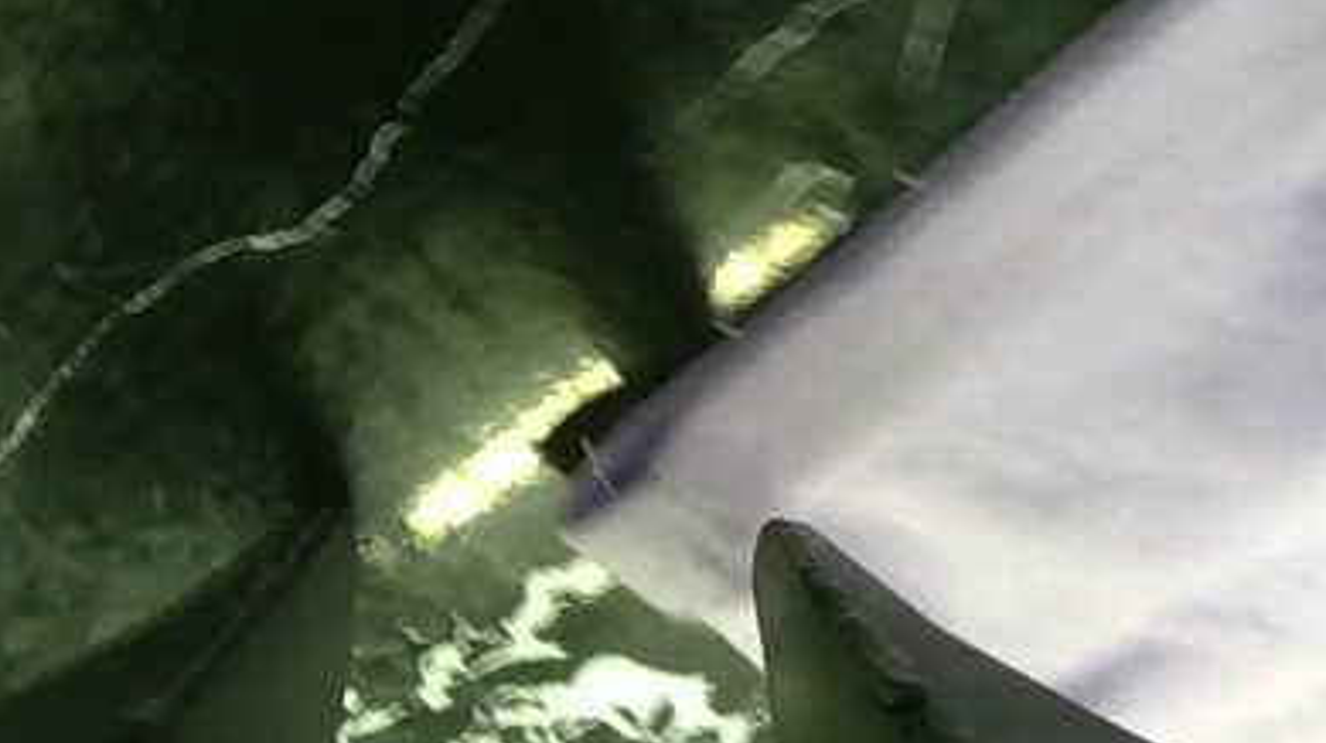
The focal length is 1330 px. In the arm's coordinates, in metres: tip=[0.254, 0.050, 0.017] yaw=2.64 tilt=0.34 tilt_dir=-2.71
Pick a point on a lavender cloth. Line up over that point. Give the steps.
Lavender cloth: at (1235, 386)
Spot straight below the gripper: (540, 510)
Error right in the picture: about 0.087 m
Error up in the picture: about 0.008 m
Picture right, in the arm's axes = (cos(yaw), sin(yaw)) = (cos(2.64), sin(2.64)) = (-0.877, 0.481)
Picture up, in the arm's axes = (-sin(yaw), cos(yaw)) = (-0.481, -0.877)
Move = error right * picture right + error up * picture up = 0.087 * (-0.877, 0.481) + 0.008 * (-0.481, -0.877) = (-0.080, 0.035) m
Target = tip + move = (0.254, 0.050) + (-0.080, 0.035) = (0.174, 0.085) m
Distance to move = sqrt((-0.080)^2 + 0.035^2) = 0.087 m
Lined up before the move (within 0.02 m)? 0.087 >= 0.02, so no
